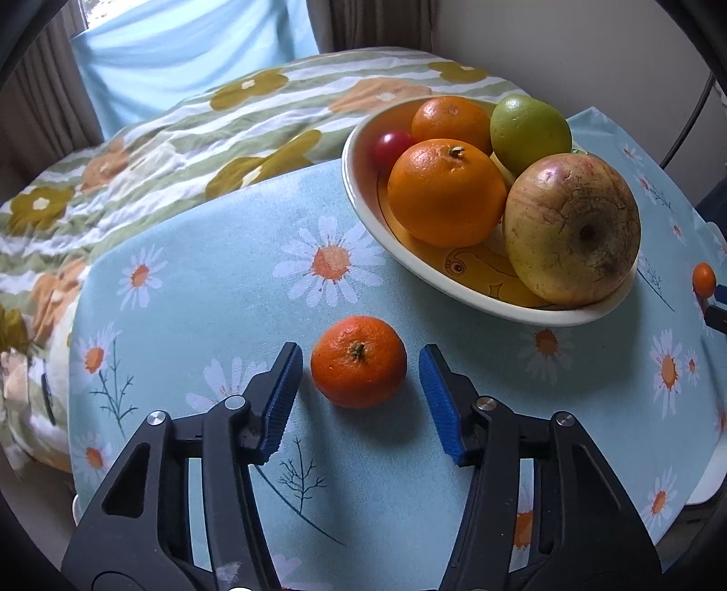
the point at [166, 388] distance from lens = 0.119 m
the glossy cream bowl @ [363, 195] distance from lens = 0.135 m
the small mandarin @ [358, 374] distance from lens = 0.097 m
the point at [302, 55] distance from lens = 1.042 m
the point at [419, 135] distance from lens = 0.159 m
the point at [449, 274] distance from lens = 0.138 m
